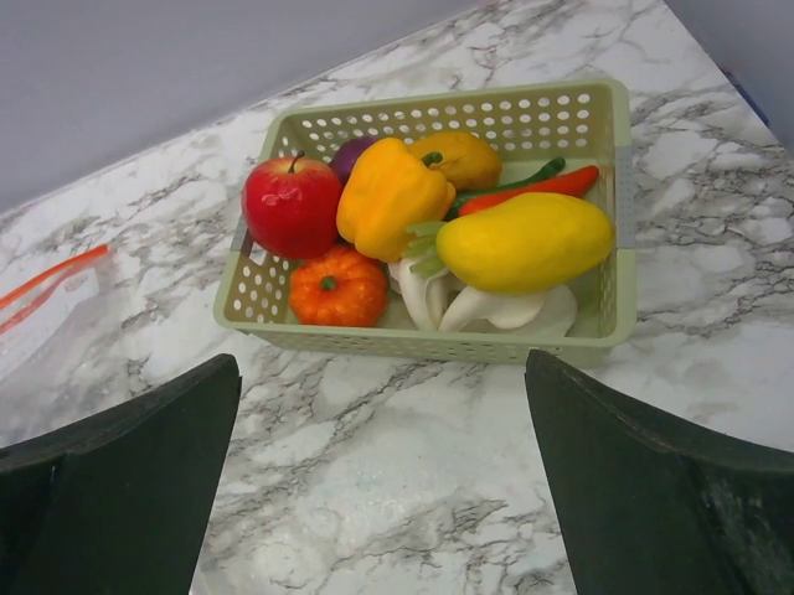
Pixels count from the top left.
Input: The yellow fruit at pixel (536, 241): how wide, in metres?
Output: 0.061 metres.
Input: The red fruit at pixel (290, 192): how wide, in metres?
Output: 0.070 metres.
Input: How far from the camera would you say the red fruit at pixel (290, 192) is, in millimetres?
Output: 348 millimetres.
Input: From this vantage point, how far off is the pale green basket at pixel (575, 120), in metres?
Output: 0.389 metres.
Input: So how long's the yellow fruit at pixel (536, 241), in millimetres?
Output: 103 millimetres.
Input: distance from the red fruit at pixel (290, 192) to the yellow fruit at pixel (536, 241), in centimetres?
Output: 17.4 centimetres.
